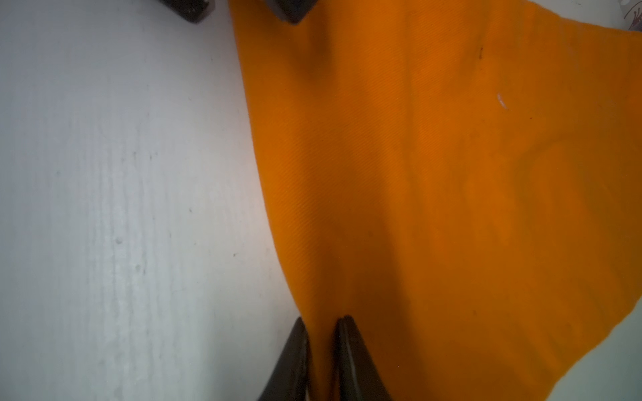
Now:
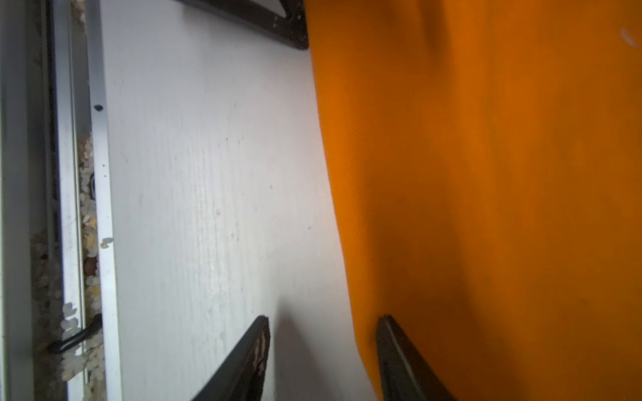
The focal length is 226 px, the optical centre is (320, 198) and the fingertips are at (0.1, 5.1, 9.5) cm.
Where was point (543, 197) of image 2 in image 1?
[446, 223]
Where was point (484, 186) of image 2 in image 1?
[400, 214]
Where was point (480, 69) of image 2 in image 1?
[401, 110]
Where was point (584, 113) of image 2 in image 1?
[476, 155]
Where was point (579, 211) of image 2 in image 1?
[471, 235]
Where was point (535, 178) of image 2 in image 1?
[441, 207]
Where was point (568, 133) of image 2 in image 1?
[465, 170]
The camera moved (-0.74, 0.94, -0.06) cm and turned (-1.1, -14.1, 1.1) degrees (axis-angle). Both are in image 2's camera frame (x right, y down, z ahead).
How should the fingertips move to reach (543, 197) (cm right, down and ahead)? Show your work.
Match in image 1: (446, 223)
Lens distortion: small, but non-square pixels can throw off triangulation
Estimated depth ≈ 11.0 cm
Right of the camera = (x − centre x) × depth / focal length = (543 − 320) × 11.0 / 226 = 10.9 cm
Down from the camera = (y − centre y) × depth / focal length = (197 − 198) × 11.0 / 226 = 0.0 cm
Offset = (right, down, depth) − fingertips = (10.9, 0.0, 11.0) − (0.1, 5.1, 9.5) = (10.8, -5.1, 1.5) cm
Between the fingers? no
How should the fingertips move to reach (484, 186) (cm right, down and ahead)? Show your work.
Match in image 1: (400, 214)
Lens distortion: small, but non-square pixels can throw off triangulation
Estimated depth ≈ 11.1 cm
Right of the camera = (x − centre x) × depth / focal length = (484 − 320) × 11.1 / 226 = 8.1 cm
Down from the camera = (y − centre y) × depth / focal length = (186 − 198) × 11.1 / 226 = -0.6 cm
Offset = (right, down, depth) − fingertips = (8.1, -0.6, 11.1) − (0.1, 5.1, 9.5) = (8.0, -5.7, 1.6) cm
Between the fingers? no
